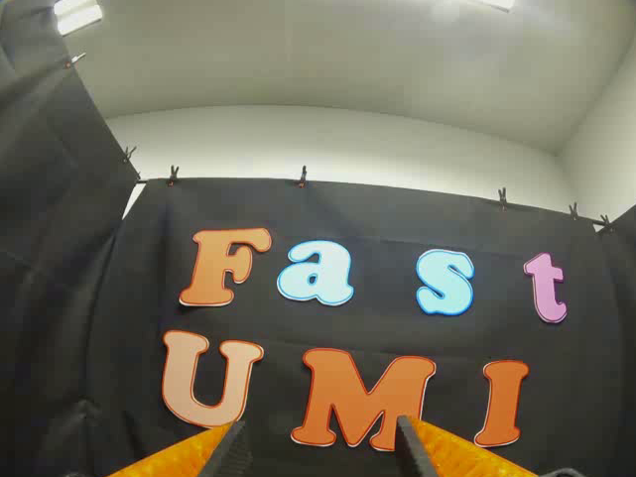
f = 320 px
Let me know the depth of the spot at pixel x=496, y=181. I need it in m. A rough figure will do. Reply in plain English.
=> 1.9 m or so.
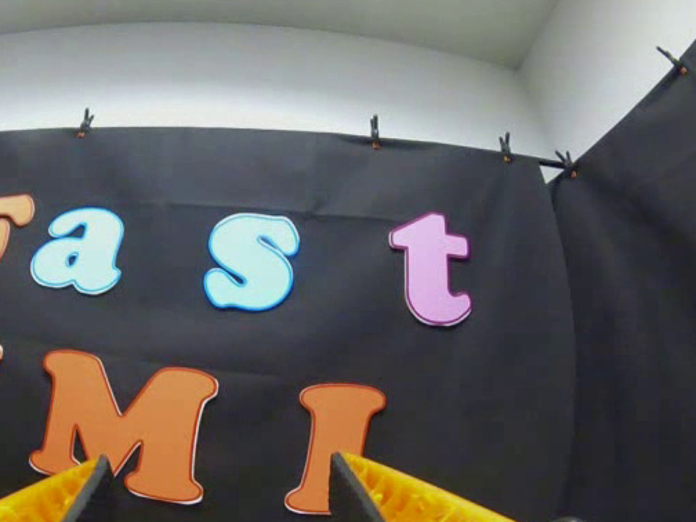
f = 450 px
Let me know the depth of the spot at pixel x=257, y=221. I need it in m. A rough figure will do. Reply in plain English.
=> 0.9 m or so.
